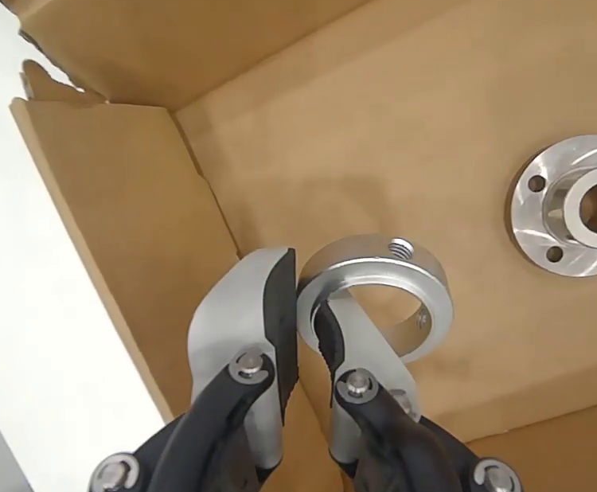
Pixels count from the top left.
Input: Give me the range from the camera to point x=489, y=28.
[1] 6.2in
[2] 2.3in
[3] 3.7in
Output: [1]
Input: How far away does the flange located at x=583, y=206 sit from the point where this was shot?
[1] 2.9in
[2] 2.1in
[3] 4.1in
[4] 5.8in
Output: [4]
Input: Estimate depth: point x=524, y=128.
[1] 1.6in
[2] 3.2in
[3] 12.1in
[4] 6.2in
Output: [4]
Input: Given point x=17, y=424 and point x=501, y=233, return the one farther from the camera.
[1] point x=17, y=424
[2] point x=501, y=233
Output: [1]
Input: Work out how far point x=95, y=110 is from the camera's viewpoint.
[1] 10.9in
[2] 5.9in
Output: [2]
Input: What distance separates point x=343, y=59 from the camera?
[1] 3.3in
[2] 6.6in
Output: [2]
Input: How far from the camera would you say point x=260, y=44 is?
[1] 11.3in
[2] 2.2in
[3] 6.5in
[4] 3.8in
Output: [3]
